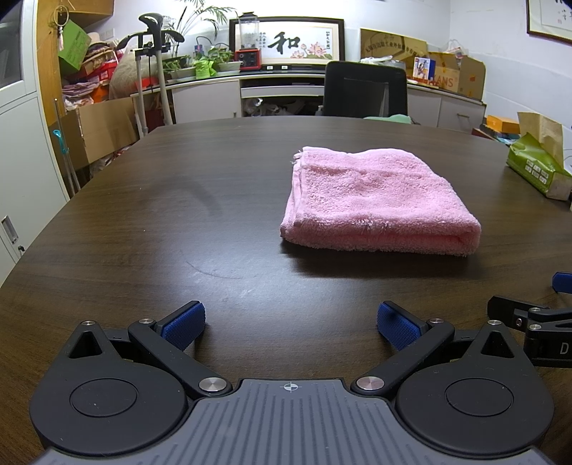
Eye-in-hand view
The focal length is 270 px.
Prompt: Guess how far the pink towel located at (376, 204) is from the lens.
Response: 22.0 centimetres

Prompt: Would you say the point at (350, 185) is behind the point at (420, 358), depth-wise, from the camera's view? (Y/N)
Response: Y

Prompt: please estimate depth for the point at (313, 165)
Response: 25.7 centimetres

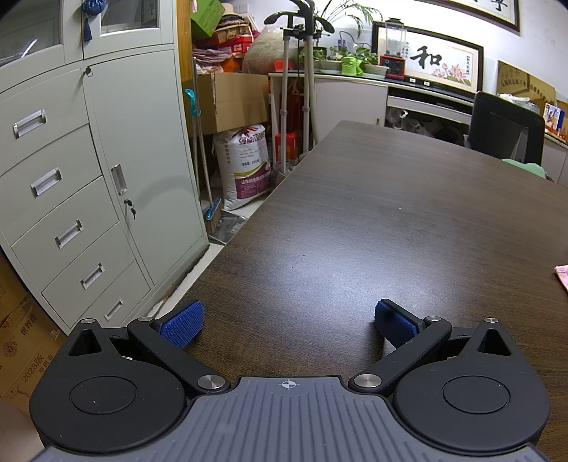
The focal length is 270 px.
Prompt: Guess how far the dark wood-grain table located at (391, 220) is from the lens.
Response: 24.0 centimetres

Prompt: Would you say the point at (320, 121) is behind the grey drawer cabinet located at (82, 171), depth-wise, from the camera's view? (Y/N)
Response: Y

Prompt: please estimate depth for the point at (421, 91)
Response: 117.0 centimetres

